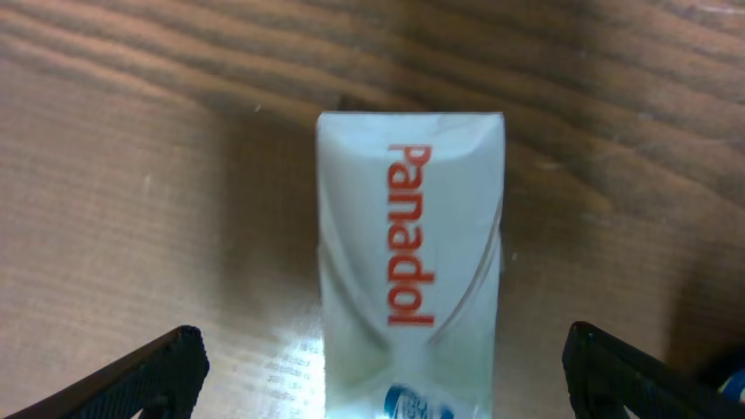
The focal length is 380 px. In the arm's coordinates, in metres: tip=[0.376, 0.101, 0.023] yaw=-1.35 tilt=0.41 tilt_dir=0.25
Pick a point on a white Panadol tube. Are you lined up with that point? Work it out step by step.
White Panadol tube: at (412, 164)
Where the gripper would land: (372, 342)
Gap right in the picture: about 0.009 m
Gap up in the picture: about 0.045 m
Picture right, in the arm's axes = (cos(yaw), sin(yaw)) = (cos(-1.35), sin(-1.35)) = (0.219, -0.976)
Picture up, in the arm's axes = (-sin(yaw), cos(yaw)) = (0.976, 0.219)
Move = gap right * picture right + gap up * picture up = 0.009 * (0.219, -0.976) + 0.045 * (0.976, 0.219) = (0.046, 0.001) m
Goal = tip + move = (0.376, 0.101) + (0.046, 0.001) = (0.422, 0.102) m
Distance to move = sqrt(0.046^2 + 0.001^2) = 0.046 m
Lined up (within 0.02 m)? 0.046 >= 0.02, so no
